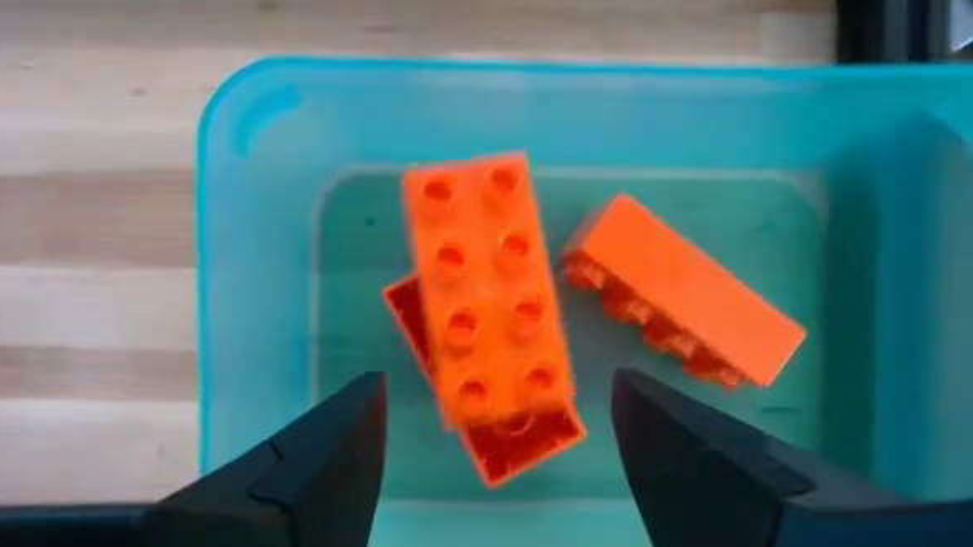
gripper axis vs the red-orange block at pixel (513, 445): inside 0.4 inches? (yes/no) No.
